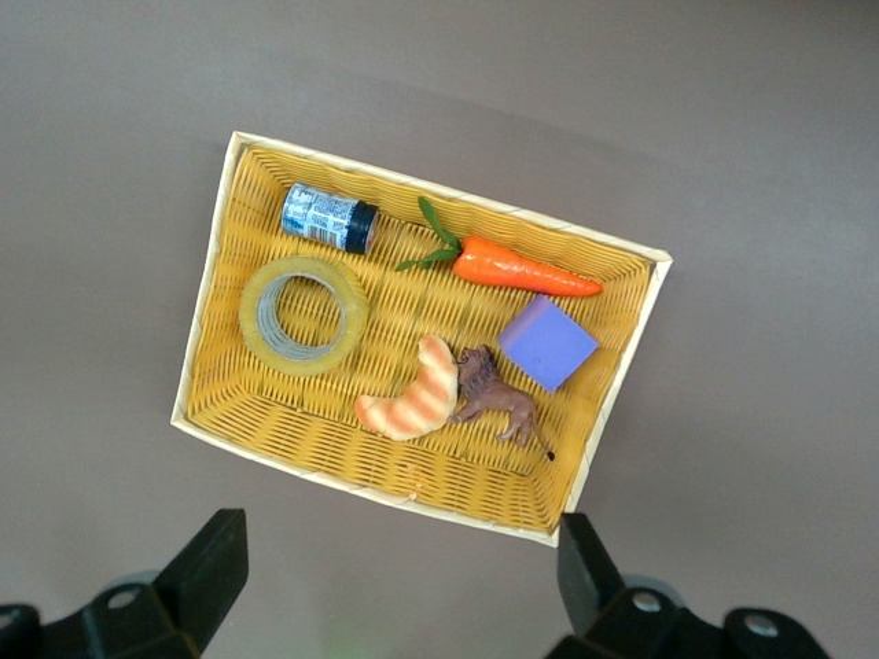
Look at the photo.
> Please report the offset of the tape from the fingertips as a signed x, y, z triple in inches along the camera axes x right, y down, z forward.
(-4.8, -1.3, 13.0)
